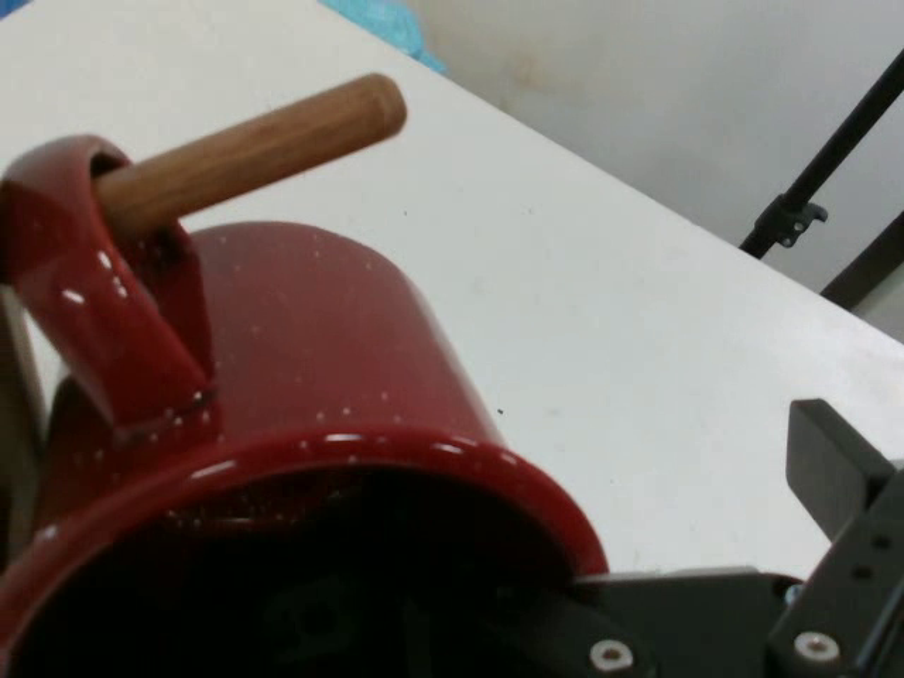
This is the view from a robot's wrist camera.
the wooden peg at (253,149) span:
4.5 cm
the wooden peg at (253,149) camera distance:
12.1 cm
